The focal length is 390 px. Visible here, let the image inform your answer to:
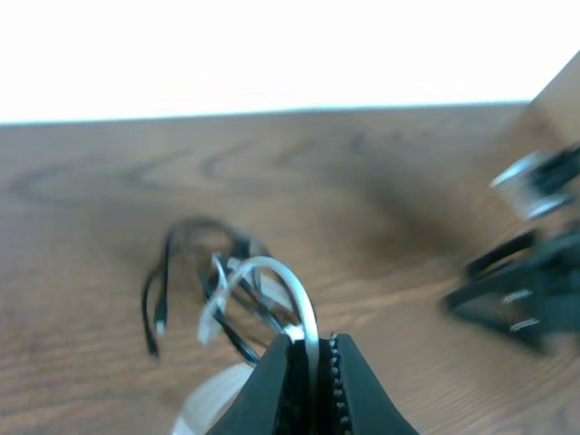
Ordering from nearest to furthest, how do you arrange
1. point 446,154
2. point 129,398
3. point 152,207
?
point 129,398 → point 152,207 → point 446,154

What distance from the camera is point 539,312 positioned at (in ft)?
0.801

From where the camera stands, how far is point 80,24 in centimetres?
41.8

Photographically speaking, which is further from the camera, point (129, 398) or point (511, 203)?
point (511, 203)

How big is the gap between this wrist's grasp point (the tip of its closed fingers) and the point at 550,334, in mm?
224

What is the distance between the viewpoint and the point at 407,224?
0.568 meters

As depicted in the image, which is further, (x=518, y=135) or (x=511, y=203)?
(x=518, y=135)

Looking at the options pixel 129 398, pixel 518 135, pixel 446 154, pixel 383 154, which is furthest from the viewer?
pixel 518 135

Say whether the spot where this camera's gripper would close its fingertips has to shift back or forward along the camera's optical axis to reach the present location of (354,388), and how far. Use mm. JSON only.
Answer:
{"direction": "back", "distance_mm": 29}

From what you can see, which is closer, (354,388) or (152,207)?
(354,388)

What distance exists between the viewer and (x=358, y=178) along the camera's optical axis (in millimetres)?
591

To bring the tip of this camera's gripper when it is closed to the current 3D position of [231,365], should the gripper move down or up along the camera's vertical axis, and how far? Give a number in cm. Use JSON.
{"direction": "down", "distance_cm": 11.5}

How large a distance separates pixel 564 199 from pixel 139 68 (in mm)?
463

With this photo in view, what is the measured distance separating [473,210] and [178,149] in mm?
463

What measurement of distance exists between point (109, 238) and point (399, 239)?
367 mm

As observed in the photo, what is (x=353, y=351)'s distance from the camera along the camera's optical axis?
0.268 ft

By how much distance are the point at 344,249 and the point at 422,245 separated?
0.124 meters

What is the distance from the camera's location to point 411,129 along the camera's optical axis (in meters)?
0.693

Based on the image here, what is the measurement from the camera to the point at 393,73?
64.2cm

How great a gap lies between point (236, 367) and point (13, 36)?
40.0cm

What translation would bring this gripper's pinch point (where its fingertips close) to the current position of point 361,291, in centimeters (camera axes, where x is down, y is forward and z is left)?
(5.9, 39.0, -8.5)

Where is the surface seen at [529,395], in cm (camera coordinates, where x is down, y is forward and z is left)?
(22.2, 46.7, -29.9)

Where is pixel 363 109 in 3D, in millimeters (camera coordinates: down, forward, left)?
(-191, 686, -130)

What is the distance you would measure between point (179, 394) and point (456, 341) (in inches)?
13.07

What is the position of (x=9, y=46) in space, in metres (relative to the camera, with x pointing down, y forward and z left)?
(-0.174, 0.414, 0.285)

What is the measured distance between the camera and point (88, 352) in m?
0.372

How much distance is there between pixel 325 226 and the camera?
524mm
